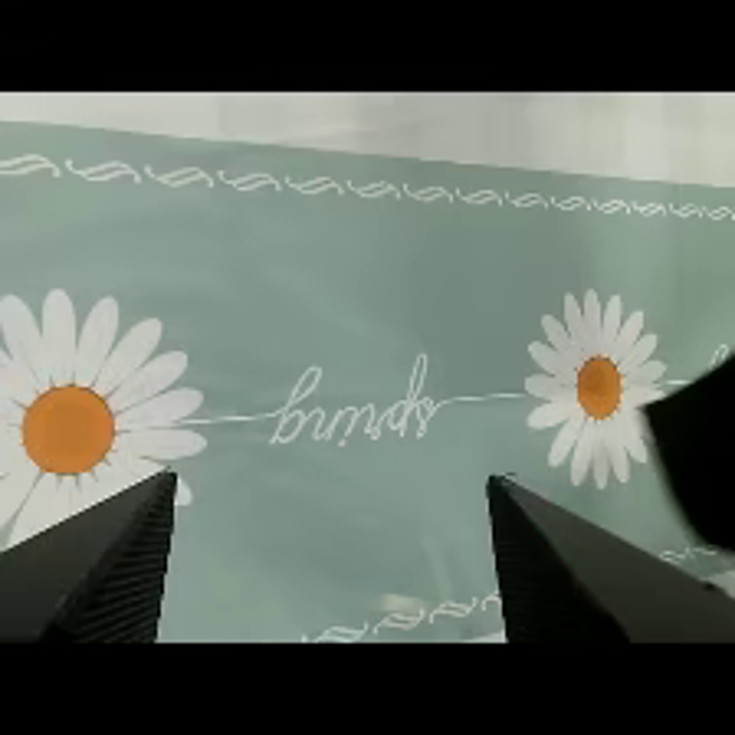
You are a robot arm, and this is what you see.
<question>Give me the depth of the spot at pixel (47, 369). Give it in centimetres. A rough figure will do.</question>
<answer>33 cm</answer>
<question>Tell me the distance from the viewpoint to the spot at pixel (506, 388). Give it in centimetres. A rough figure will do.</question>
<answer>45 cm</answer>
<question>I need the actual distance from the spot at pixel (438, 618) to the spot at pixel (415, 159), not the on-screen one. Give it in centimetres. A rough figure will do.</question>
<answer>25 cm</answer>
